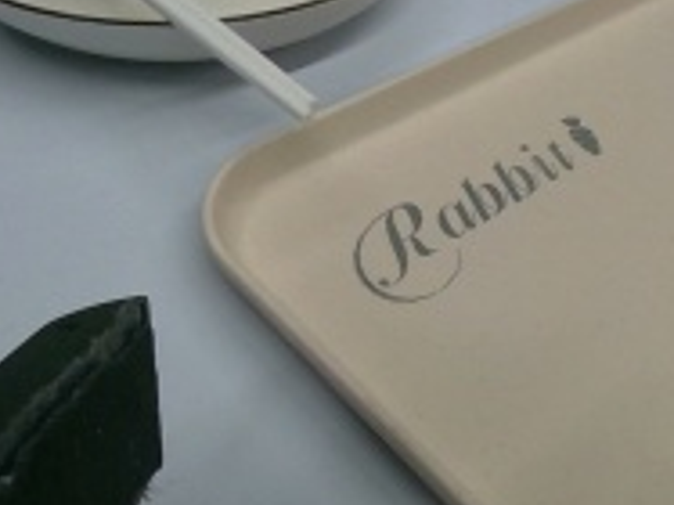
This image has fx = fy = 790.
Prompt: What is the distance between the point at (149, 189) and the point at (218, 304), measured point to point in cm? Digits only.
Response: 5

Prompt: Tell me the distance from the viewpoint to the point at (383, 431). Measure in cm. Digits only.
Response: 17

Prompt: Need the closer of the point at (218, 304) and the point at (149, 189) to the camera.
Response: point at (218, 304)

